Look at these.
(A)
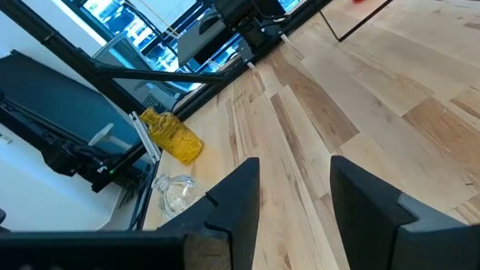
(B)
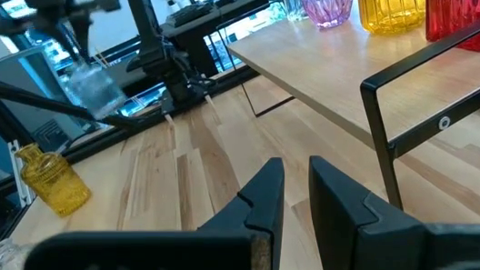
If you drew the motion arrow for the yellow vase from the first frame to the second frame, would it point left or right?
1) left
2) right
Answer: 1
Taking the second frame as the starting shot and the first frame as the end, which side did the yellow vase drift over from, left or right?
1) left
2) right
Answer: 1
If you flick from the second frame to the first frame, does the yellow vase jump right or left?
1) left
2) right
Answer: 2
